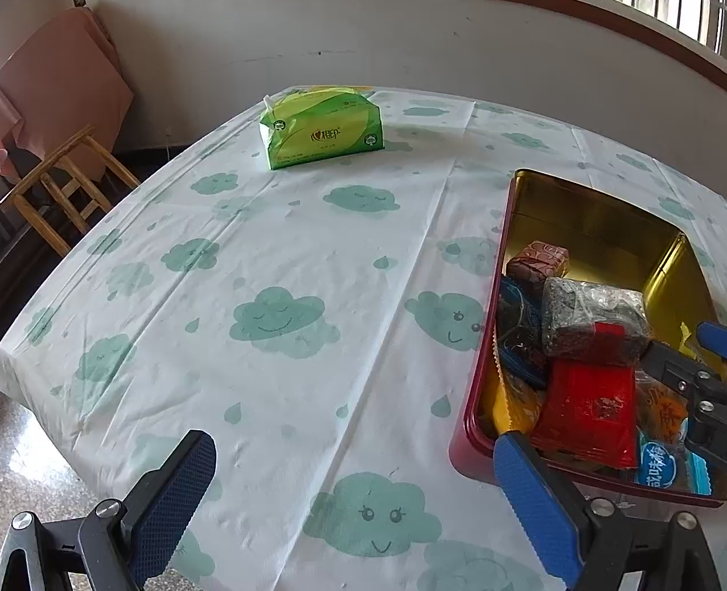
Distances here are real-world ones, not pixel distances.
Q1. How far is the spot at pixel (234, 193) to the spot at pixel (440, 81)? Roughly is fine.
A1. 1041mm

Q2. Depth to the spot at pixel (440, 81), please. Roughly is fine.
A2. 1057mm

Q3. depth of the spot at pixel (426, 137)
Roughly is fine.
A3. 413mm

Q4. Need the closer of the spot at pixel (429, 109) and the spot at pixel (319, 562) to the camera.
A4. The spot at pixel (319, 562)

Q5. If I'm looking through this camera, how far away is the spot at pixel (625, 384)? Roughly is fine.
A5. 145mm

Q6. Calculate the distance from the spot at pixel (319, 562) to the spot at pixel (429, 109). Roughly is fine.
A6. 565mm

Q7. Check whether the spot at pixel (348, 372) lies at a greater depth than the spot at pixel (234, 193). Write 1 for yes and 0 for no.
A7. 0

